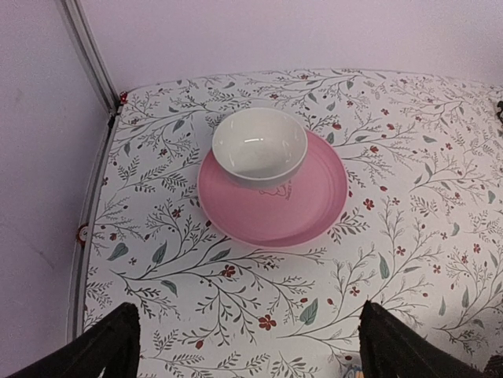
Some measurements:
> In the frame, is the pink saucer @ (314, 205) left or right of the gripper jaws?
right
> Which way — right or left — should the gripper move to line up with the white cup @ (259, 147)?
right
> vertically in the picture, does the pink saucer @ (314, 205) go down or up to reach the white cup @ (259, 147)?
up
